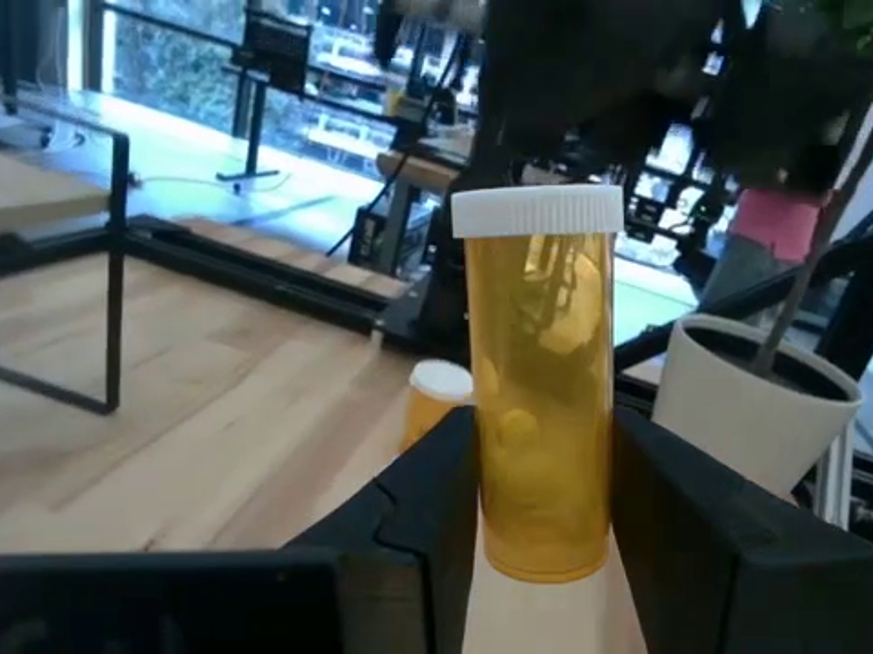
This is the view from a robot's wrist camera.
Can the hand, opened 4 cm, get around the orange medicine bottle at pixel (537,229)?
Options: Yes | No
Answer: Yes
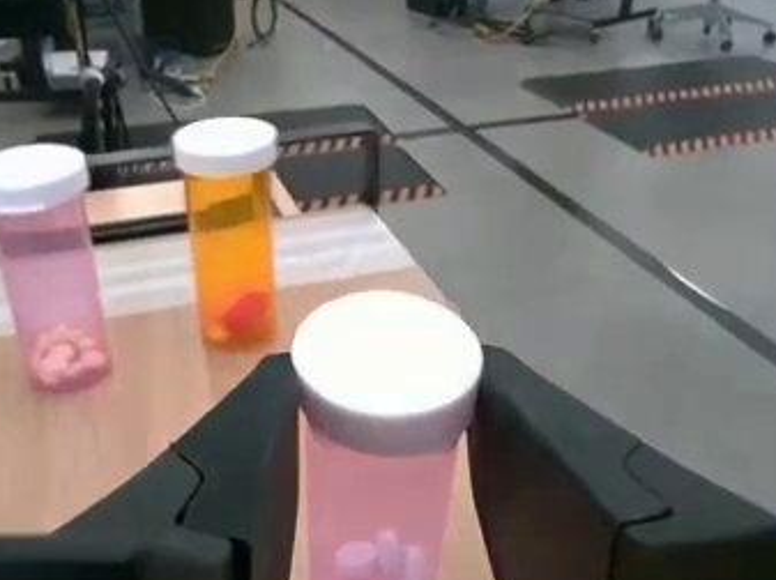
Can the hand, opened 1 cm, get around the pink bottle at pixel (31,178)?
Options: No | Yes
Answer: No
